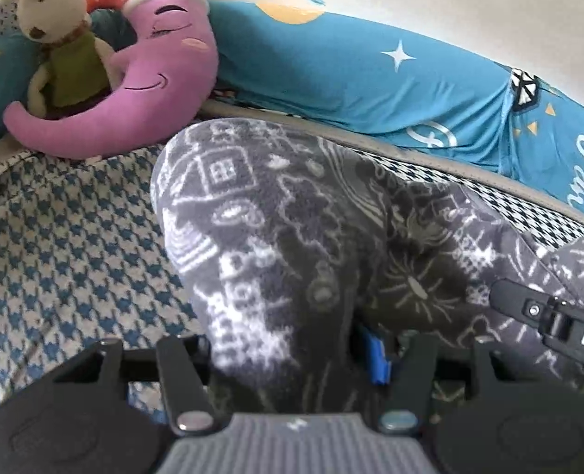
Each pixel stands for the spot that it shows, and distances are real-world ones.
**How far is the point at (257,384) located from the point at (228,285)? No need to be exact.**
Best guess: 3 centimeters.

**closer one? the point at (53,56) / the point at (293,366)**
the point at (293,366)

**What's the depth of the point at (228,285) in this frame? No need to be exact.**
Somewhere near 11 centimeters.

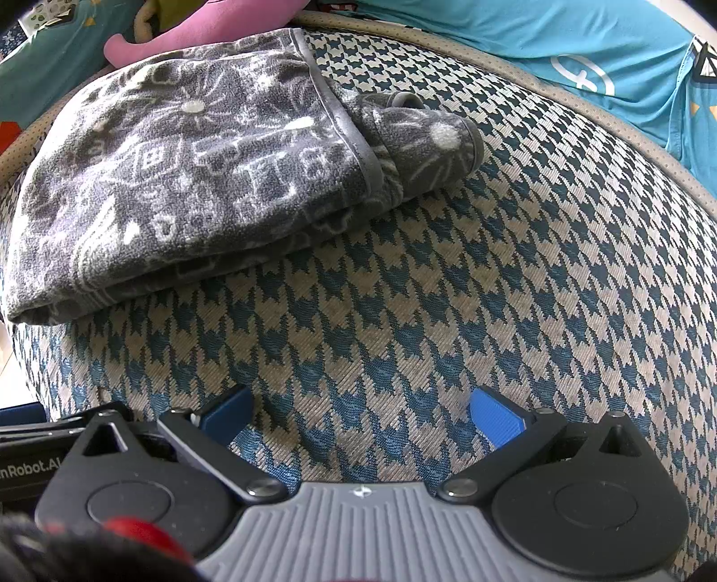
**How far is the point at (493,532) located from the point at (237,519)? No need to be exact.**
Best guess: 4 centimeters.

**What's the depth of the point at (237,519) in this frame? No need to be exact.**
Somewhere near 5 centimeters.

